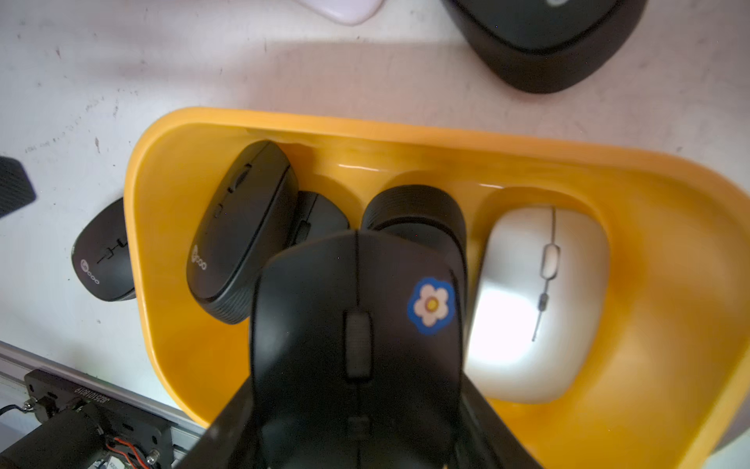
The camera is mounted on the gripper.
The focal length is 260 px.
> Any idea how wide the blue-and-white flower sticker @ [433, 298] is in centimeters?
1.4cm
